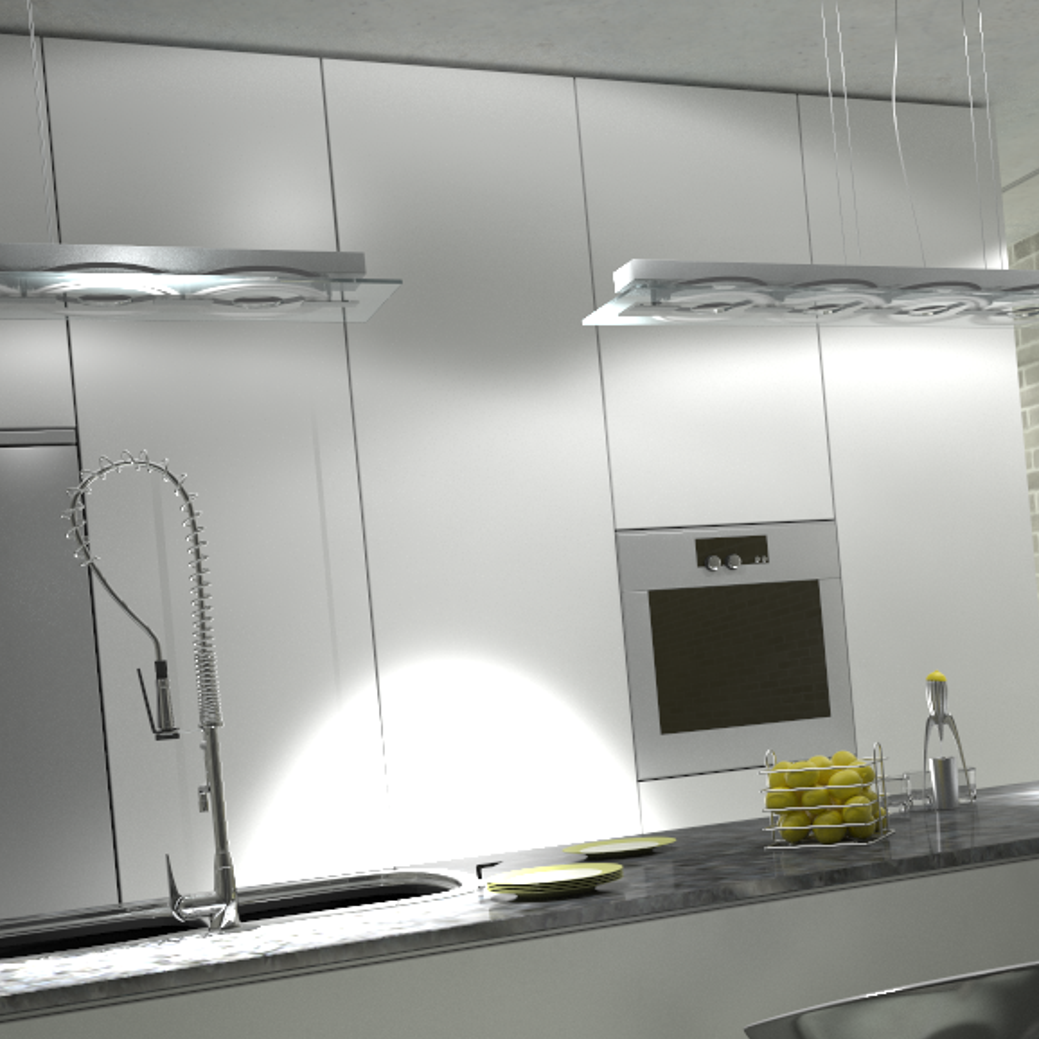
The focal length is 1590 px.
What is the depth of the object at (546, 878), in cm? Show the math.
Opposite edges: (487, 887), (622, 871)
Physical size ≈ 21.5 cm
Size in pixels = √((622 - 487)² + (887 - 871)²) = 136 px
Depth = focal length × physical size / size in pixels = 1590 × 21.5 / 136 = 251.4 cm
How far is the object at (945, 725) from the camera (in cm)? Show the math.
Opposite edges: (934, 670), (954, 806)
Physical size ≈ 28.6 cm
Size in pixels = √((954 - 934)² + (806 - 670)²) = 137 px
Depth = focal length × physical size / size in pixels = 1590 × 28.6 / 137 = 331.9 cm
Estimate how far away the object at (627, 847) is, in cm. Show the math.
Opposite edges: (566, 852), (675, 840)
Physical size ≈ 20.8 cm
Size in pixels = √((675 - 566)² + (852 - 840)²) = 110 px
Depth = focal length × physical size / size in pixels = 1590 × 20.8 / 110 = 300.7 cm
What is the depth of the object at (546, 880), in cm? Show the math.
Opposite edges: (486, 884), (621, 874)
Physical size ≈ 21.4 cm
Size in pixels = √((621 - 486)² + (884 - 874)²) = 135 px
Depth = focal length × physical size / size in pixels = 1590 × 21.4 / 135 = 252.0 cm
